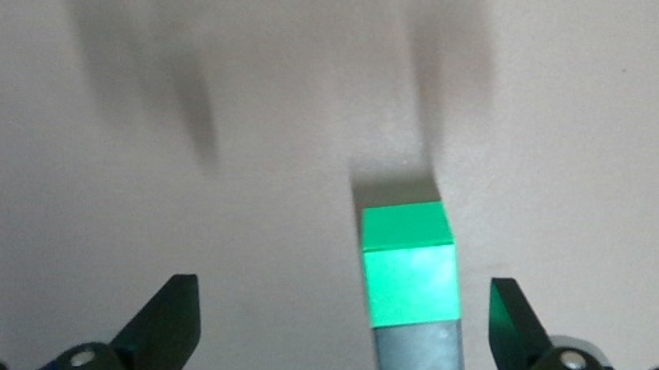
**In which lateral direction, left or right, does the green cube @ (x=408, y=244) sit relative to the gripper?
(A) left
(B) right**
B

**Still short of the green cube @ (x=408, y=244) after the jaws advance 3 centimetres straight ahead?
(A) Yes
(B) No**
B

